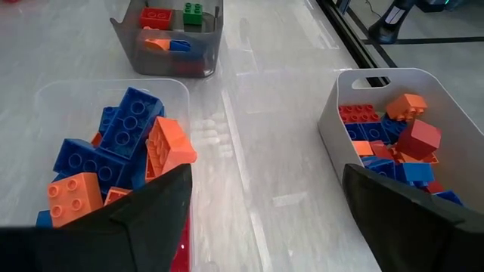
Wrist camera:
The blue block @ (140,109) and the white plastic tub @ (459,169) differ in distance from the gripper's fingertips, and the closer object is the blue block.
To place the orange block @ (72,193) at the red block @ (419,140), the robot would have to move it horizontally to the right in the image.
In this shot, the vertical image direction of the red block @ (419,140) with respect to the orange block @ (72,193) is up.
